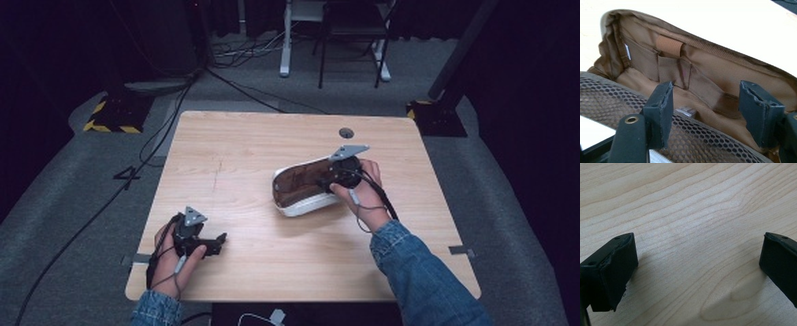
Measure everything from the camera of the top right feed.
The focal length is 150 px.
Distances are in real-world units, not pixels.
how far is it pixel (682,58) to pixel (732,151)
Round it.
It comes to 10 centimeters.

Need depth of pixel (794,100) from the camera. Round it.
12 centimeters.

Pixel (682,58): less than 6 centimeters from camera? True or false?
False

